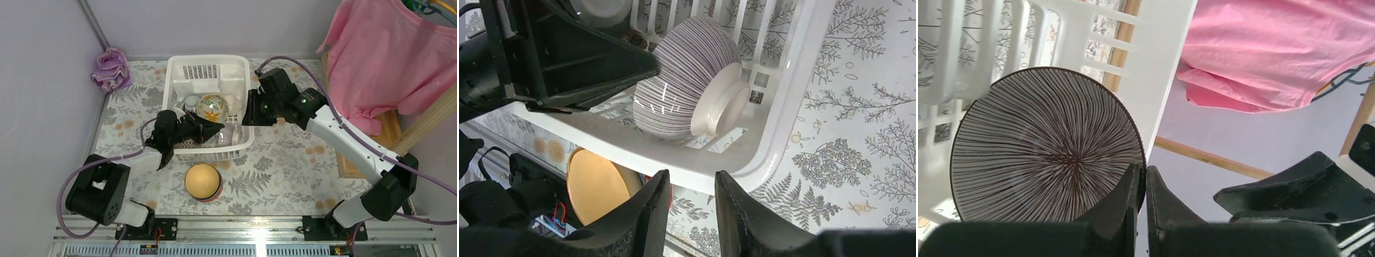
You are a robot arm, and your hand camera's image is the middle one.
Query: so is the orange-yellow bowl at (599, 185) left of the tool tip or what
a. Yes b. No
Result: a
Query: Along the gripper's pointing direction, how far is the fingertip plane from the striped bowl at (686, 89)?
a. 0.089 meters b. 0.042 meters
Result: a
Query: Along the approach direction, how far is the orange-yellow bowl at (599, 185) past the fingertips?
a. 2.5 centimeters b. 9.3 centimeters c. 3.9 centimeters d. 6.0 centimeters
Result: b
